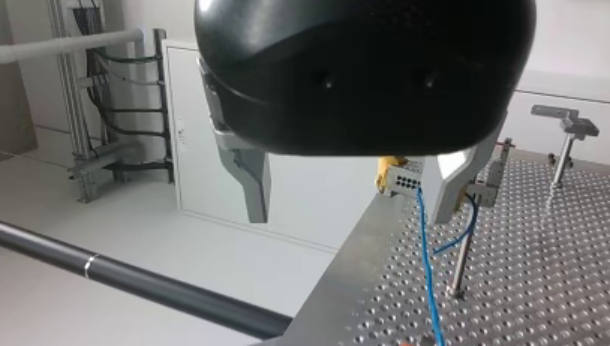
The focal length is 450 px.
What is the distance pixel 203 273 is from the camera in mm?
1595

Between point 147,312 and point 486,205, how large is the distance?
1275 millimetres

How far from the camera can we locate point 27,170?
228.1 cm

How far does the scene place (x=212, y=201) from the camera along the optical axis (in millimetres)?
1858

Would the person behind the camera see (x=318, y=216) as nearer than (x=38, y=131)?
Yes

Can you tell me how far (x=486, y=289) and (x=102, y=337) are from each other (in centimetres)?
121.3

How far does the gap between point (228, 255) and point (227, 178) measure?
300mm

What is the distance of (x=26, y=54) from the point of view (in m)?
1.516

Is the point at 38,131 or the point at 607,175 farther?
the point at 38,131

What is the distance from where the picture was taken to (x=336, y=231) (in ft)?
5.574

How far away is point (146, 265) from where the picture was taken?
1.627m

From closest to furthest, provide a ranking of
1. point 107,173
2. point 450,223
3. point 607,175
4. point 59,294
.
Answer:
point 450,223
point 607,175
point 59,294
point 107,173

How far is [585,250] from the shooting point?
54.9 centimetres

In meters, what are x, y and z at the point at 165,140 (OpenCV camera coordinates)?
(-0.634, -0.150, 2.096)

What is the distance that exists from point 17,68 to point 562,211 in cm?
253.0

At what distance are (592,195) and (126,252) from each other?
1505mm

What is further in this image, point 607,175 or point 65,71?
point 65,71

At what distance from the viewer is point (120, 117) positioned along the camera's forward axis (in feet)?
6.830

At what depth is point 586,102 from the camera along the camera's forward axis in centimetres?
119.5

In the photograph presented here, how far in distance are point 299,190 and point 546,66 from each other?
2.994 ft

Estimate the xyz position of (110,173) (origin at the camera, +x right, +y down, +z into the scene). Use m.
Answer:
(-0.931, 0.001, 2.205)

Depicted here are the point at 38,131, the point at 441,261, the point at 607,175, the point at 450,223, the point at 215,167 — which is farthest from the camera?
the point at 38,131

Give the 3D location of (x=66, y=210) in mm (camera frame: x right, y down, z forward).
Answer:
(-1005, 159, 1946)
